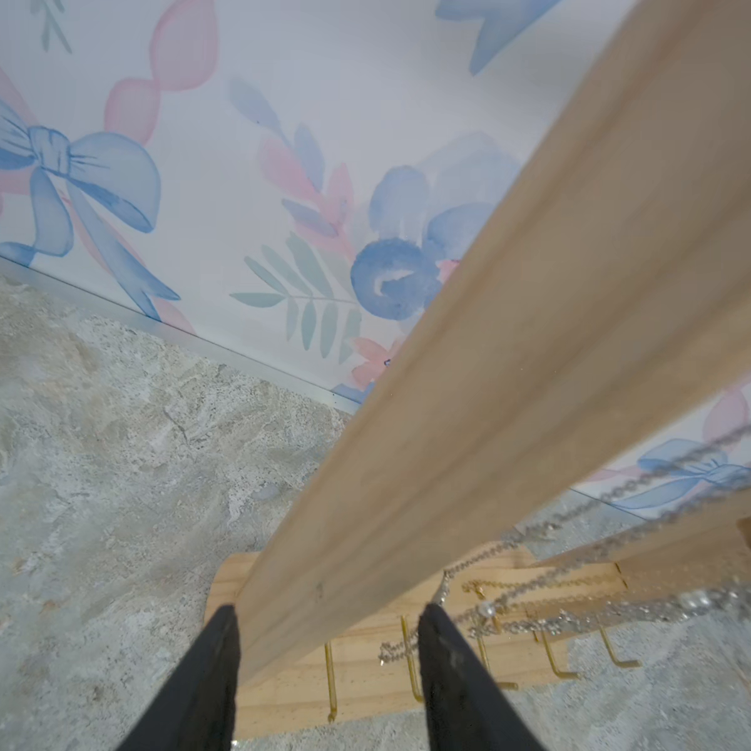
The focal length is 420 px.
### Gripper needs to face the gold hook at pixel x=622, y=663. What's the shift across and up/down? (in m) Return JSON. Positive means right and up.
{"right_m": 0.219, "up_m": -0.231}

### How far does the hand need to go straight ahead to be even with the gold hook at pixel x=622, y=663? (in m) Return JSON.
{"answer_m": 0.129}

